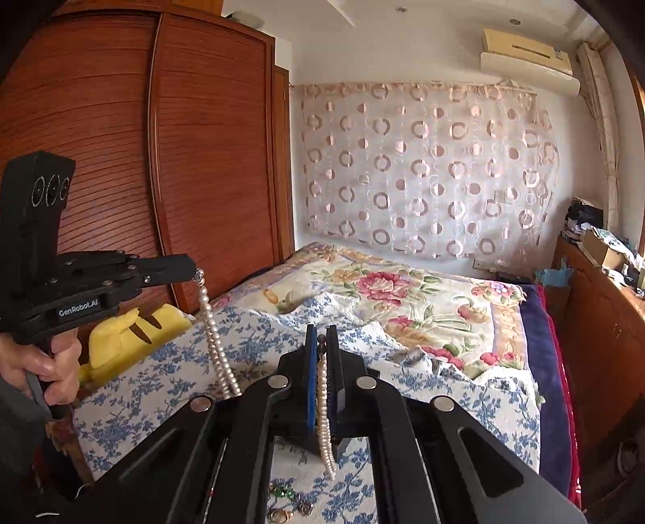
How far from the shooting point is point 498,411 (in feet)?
0.855

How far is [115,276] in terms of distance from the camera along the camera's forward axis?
0.106 meters

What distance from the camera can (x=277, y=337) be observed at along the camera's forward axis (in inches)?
18.37

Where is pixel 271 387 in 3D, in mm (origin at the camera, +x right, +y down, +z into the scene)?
(-17, 39, 76)

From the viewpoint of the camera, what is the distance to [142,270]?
0.420 feet

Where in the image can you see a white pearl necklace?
(213, 343)

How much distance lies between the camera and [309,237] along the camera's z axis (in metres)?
2.492

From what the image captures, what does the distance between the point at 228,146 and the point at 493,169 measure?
1.817 meters

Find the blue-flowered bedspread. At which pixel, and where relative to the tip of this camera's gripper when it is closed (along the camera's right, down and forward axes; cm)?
(161, 383), offset (-28.1, 15.8, 20.7)

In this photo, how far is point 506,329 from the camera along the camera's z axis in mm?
811

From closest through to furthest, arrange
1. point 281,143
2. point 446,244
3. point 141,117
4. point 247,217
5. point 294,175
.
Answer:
point 141,117
point 247,217
point 446,244
point 281,143
point 294,175

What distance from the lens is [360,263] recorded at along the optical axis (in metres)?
1.434

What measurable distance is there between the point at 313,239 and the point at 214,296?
58.59 inches

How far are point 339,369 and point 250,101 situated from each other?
136.2 cm

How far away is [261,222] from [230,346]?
3.311 feet

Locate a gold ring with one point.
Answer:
(278, 515)

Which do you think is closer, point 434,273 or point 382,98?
point 434,273

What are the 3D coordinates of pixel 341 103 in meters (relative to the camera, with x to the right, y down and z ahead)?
(0.174, -1.475, 1.805)

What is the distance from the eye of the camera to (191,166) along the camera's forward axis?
34.11 inches

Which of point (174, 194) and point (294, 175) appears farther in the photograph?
point (294, 175)
